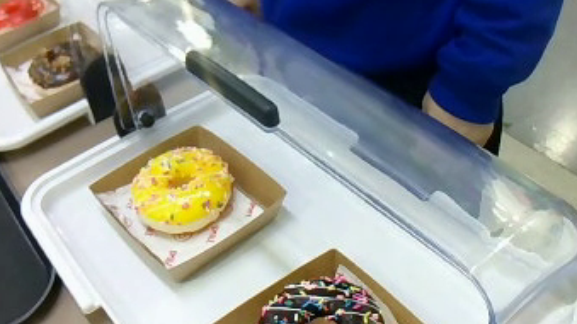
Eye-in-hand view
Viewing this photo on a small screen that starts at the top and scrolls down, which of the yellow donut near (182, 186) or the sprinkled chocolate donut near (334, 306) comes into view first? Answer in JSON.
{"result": "the yellow donut"}
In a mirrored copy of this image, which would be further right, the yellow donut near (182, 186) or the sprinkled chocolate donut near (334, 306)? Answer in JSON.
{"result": "the yellow donut"}
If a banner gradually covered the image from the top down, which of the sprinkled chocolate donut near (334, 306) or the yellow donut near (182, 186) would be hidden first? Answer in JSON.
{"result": "the yellow donut"}
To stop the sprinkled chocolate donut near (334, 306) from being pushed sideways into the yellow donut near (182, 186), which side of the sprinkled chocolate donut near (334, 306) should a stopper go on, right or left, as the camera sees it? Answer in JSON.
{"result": "left"}
